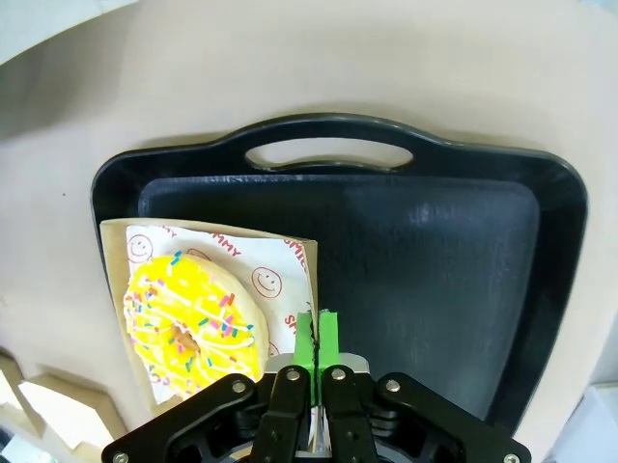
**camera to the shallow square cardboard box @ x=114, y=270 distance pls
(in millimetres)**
183

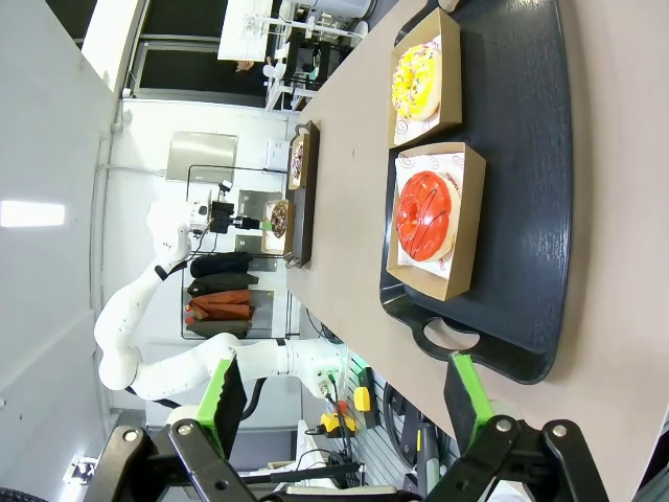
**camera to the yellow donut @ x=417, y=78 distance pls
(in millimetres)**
389

